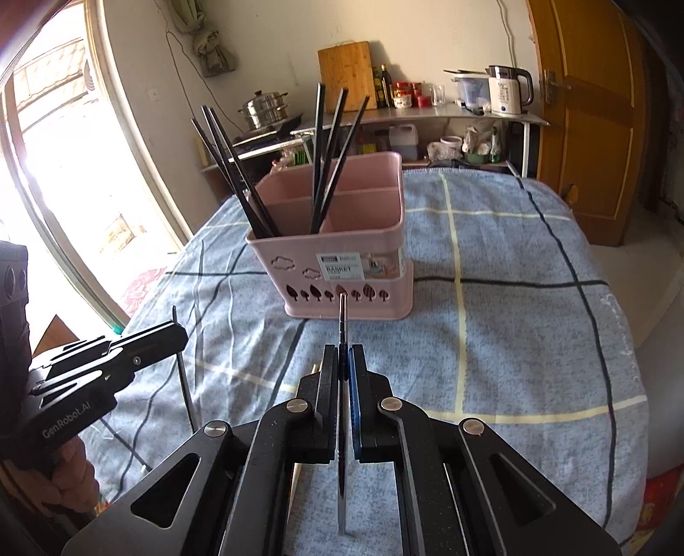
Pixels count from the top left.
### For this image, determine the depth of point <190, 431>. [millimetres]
Depth: 218 mm.

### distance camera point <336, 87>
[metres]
Roughly 1.208 m.

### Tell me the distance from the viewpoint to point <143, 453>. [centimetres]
Somewhere near 19.8 cm.

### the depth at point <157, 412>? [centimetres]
23.8 cm from the camera.

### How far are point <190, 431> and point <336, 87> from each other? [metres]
I get 1.647 m.

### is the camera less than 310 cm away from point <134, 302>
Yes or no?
Yes

